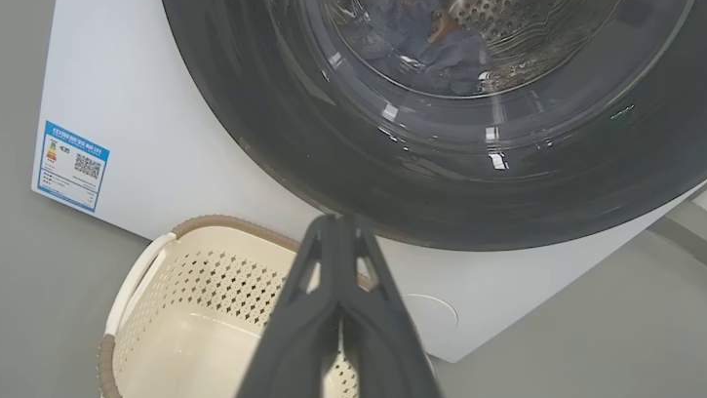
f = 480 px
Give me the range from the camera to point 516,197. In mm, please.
The camera is 410 millimetres from point 516,197.
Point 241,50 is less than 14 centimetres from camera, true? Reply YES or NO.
NO
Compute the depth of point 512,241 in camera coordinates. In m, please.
Roughly 0.432 metres.
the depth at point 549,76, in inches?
Roughly 16.0 inches from the viewpoint.
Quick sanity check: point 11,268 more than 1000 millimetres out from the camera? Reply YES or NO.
NO
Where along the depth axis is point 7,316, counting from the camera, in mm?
It's 456 millimetres away.
